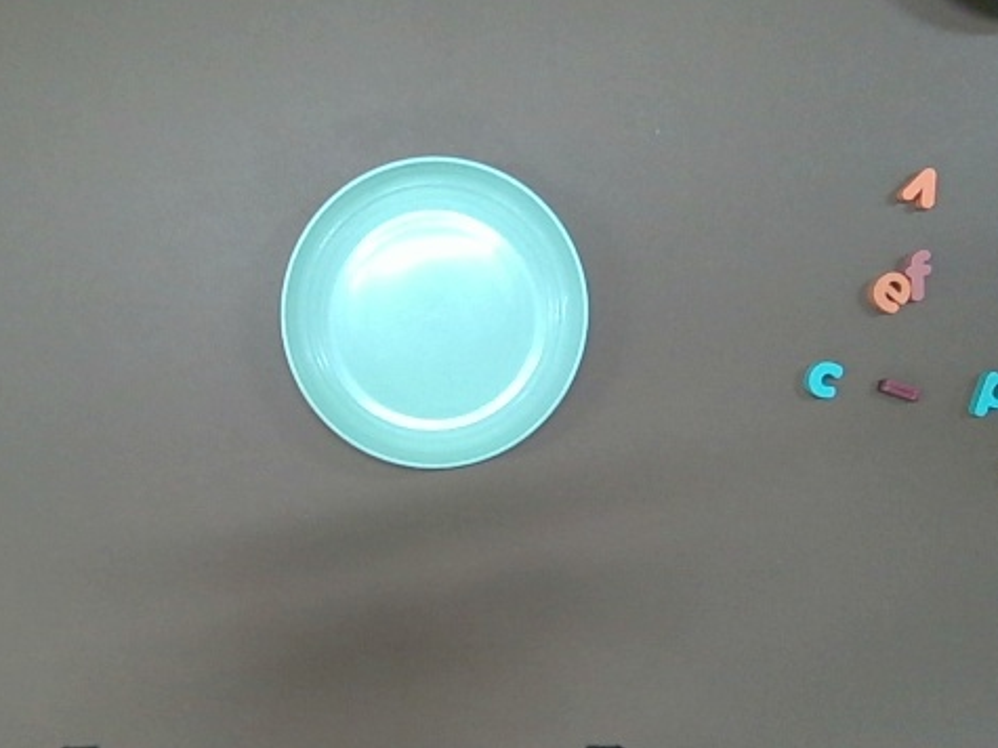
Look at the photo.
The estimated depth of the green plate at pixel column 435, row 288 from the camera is 0.537 meters.
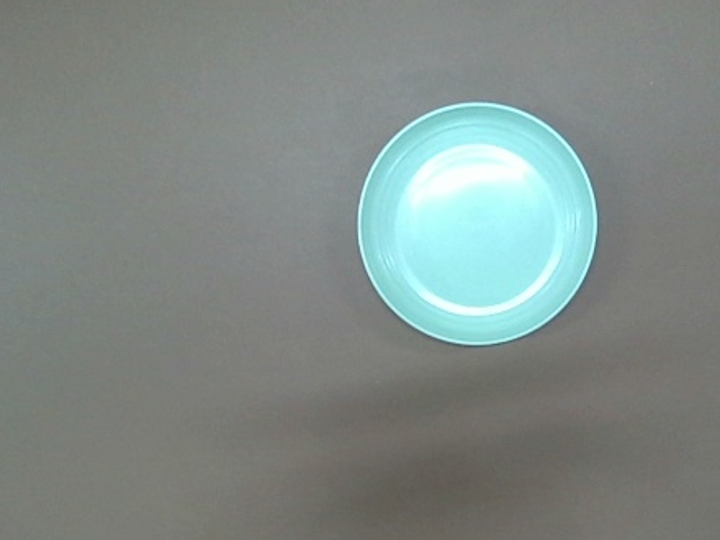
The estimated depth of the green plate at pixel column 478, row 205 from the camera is 0.537 meters.
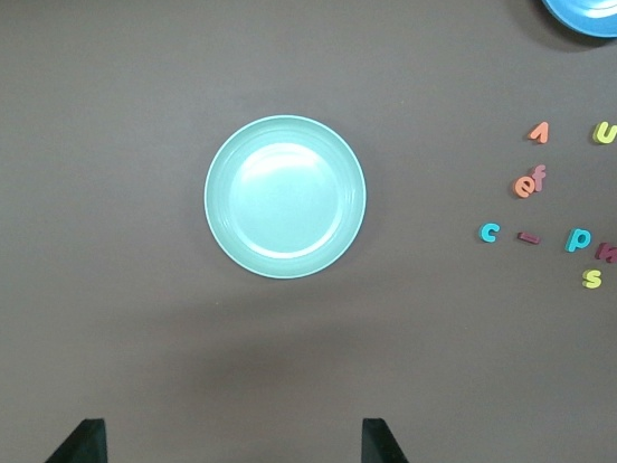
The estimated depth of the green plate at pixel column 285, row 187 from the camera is 0.543 meters.
